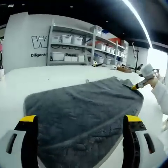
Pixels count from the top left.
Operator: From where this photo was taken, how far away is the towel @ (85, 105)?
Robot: 0.8ft.
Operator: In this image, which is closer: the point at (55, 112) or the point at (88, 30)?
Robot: The point at (55, 112).
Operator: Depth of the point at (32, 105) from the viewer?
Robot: 0.6ft.
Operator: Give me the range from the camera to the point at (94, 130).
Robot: 0.5ft.
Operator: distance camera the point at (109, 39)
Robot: 11.8ft.
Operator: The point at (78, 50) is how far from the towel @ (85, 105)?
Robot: 9.8ft.
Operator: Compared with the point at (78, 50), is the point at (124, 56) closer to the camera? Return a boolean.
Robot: False
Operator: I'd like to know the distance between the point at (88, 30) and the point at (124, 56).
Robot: 8.8ft.
